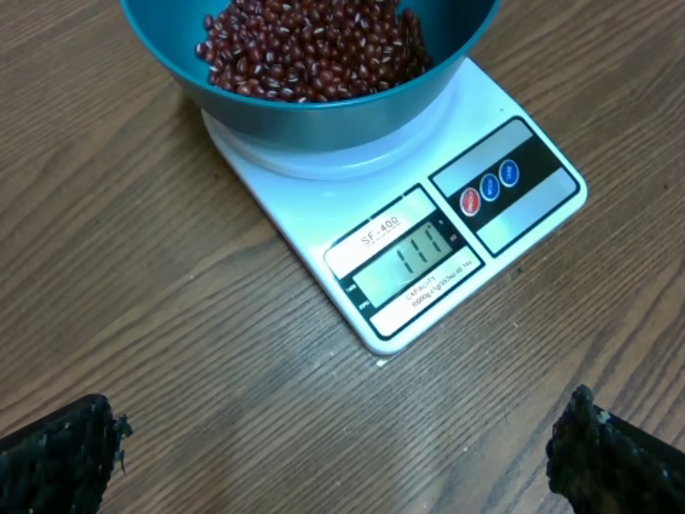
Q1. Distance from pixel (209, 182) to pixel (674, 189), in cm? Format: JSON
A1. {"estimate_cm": 27.5}

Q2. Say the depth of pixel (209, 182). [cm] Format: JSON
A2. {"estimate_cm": 27.4}

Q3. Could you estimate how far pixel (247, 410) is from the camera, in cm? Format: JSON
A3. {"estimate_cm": 23.1}

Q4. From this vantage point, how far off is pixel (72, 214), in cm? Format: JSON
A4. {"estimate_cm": 26.8}

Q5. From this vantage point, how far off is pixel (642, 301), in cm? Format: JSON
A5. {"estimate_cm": 24.8}

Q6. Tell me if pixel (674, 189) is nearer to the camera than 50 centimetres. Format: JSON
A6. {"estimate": true}

